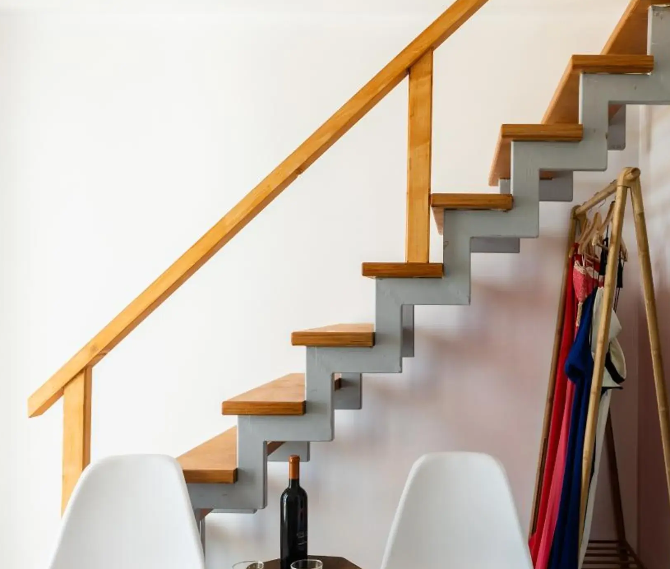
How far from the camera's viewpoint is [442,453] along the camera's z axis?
99.0 inches

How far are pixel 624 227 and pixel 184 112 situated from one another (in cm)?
196

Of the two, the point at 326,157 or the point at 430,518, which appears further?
the point at 326,157

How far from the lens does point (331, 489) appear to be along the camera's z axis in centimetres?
357

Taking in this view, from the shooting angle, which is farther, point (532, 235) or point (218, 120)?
point (218, 120)

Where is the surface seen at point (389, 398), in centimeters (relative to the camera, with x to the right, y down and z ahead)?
(23, 50, 357)

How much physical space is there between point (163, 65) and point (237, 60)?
0.33 meters

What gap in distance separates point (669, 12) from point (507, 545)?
1665 mm

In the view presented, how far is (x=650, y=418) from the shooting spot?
344 centimetres

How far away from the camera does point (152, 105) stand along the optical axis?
11.8 feet

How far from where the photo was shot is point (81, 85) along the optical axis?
3.59 meters

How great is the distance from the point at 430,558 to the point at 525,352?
1.43 metres

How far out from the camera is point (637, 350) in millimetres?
3583

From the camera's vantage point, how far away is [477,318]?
11.7ft

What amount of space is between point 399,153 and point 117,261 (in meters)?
1.33

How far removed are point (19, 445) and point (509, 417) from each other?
2.16 meters

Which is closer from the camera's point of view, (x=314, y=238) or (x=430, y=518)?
(x=430, y=518)

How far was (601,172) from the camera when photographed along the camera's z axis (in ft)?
11.6

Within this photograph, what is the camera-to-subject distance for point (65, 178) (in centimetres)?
357

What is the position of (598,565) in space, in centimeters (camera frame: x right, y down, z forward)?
(107, 115, 339)

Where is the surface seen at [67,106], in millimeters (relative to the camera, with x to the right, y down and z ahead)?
(-1195, -794, 3581)
